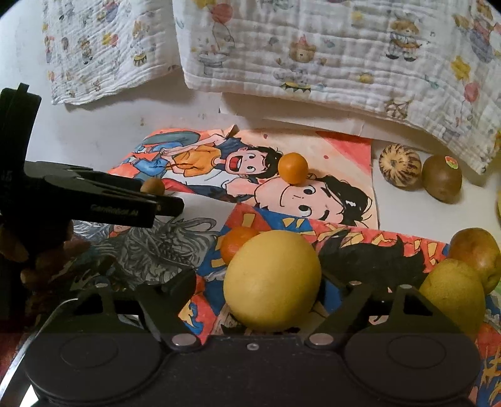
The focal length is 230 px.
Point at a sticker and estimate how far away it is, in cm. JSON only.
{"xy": [451, 161], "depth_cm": 19.3}
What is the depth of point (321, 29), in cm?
18.8
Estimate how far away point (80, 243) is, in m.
0.19
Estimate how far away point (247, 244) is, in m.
0.12
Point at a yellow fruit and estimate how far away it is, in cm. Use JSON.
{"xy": [274, 276], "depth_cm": 10.3}
